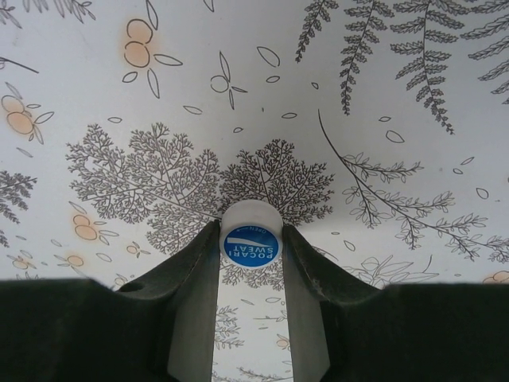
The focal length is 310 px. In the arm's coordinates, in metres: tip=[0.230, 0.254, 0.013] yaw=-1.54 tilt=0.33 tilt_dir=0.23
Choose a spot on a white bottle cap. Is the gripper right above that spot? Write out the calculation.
White bottle cap: pixel (251, 223)
Where the gripper would land: (252, 229)
Error right in the image ≈ 0.001 m
Error up in the image ≈ 0.011 m
Image right, in the arm's axes = (cos(yaw), sin(yaw)) = (cos(-1.54), sin(-1.54)) = (0.031, -1.000)
Image up, in the arm's axes = (-sin(yaw), cos(yaw)) = (1.000, 0.031)
Move = error right * image right + error up * image up = 0.001 * (0.031, -1.000) + 0.011 * (1.000, 0.031) = (0.011, -0.001) m
New position = tip + move = (0.230, 0.254) + (0.011, -0.001) = (0.241, 0.253) m
Length of the move = sqrt(0.011^2 + (-0.001)^2) = 0.011 m
Lined up (within 0.02 m)? 0.011 < 0.02, so yes
